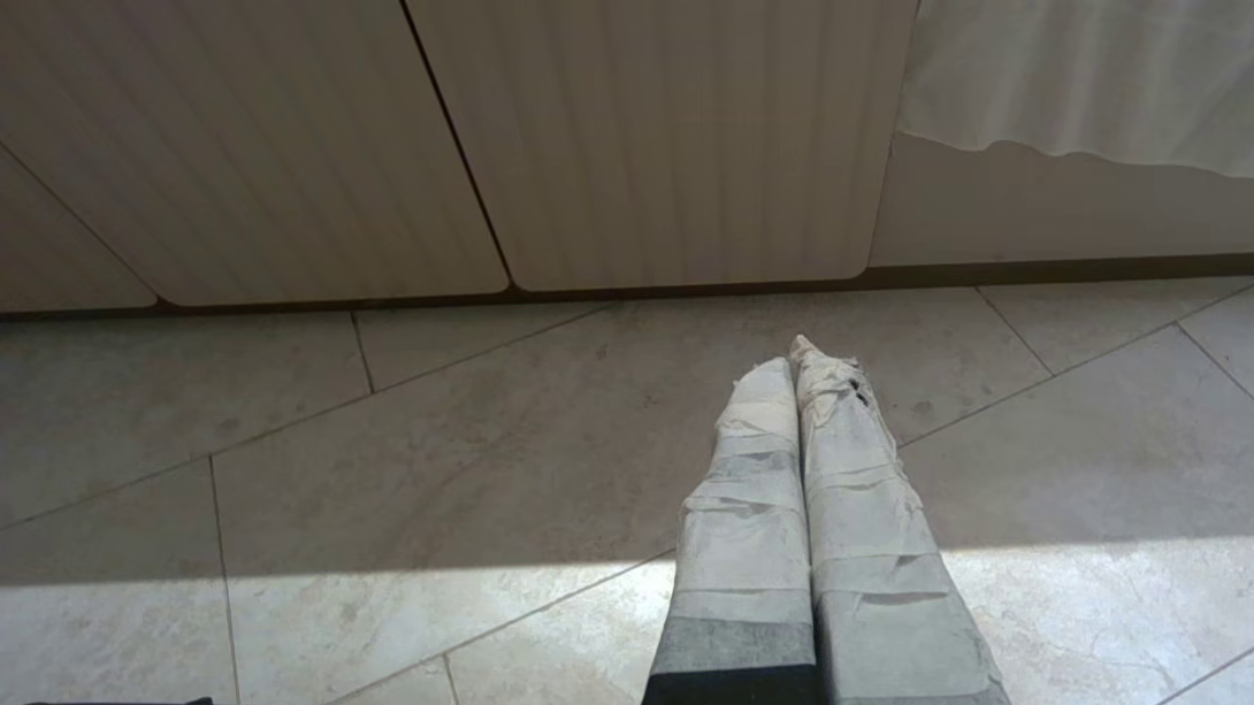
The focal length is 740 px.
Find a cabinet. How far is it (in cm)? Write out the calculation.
Position in the image: (675, 139)
Edge pixels: (463, 146), (888, 146)
Span in the image = 888 - 463 = 425 px
Actual span ≈ 41.5 cm
Distance from the camera = focal length * actual span / span in the image = 740 * 41.5 / 425 = 72.3 cm
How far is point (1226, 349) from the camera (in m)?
0.90
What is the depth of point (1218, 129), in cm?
73.2
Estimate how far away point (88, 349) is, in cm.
92.1
